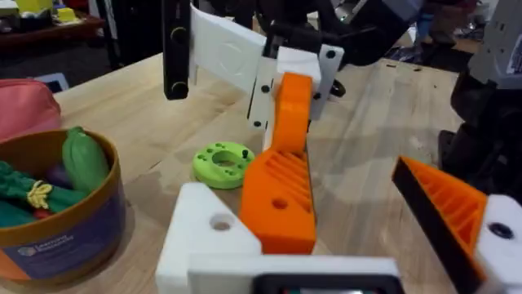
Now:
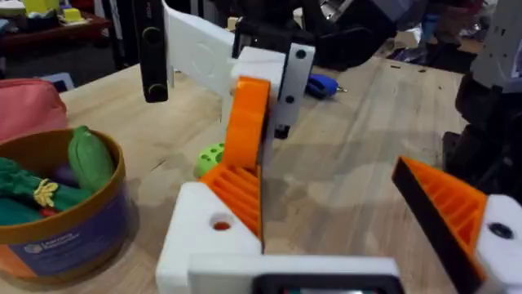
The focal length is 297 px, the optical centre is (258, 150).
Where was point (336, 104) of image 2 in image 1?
[333, 103]
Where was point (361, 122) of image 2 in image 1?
[357, 121]
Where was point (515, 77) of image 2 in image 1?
[509, 74]
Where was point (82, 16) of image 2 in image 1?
[77, 16]
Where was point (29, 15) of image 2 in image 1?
[23, 14]
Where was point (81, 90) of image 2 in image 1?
[76, 90]
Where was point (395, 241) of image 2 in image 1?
[391, 239]
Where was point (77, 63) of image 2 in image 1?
[72, 63]
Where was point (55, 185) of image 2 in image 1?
[49, 187]
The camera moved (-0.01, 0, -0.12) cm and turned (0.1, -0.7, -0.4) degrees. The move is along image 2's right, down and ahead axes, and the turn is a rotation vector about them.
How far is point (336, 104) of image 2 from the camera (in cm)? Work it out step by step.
Same point in image 1: (333, 103)
Lens distortion: small
With the camera's turn undone = (333, 103) rotated by (-0.1, 0.7, 0.4) degrees = (337, 104)
Disparity in x = 337 - 336 = 1 px, too small to triangulate
Depth ≈ 62.9 cm
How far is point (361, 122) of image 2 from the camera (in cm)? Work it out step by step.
Same point in image 1: (357, 121)
Lens distortion: small
With the camera's turn undone = (357, 121) rotated by (-0.1, 0.7, 0.4) degrees = (361, 122)
Disparity in x = 361 - 361 = 0 px, too small to triangulate
Depth ≈ 57.1 cm
